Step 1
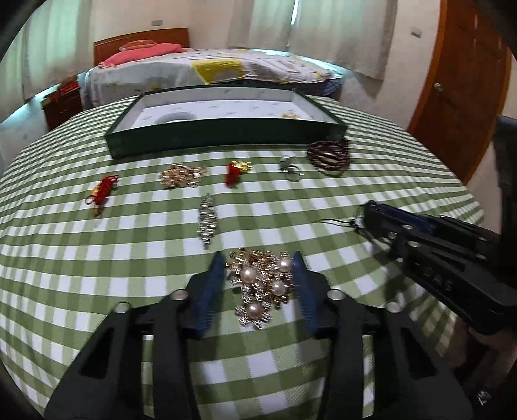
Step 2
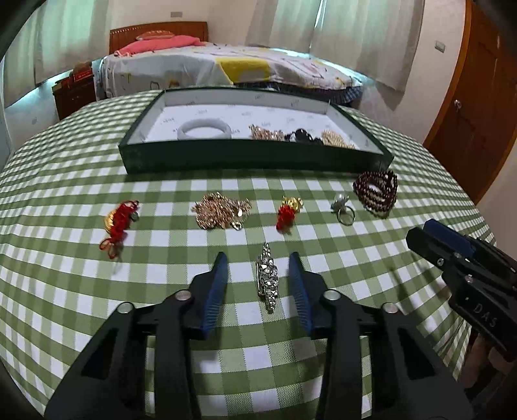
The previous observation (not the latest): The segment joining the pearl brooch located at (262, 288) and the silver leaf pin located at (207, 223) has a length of 6.3cm.
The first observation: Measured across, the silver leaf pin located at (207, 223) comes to 1.6cm.
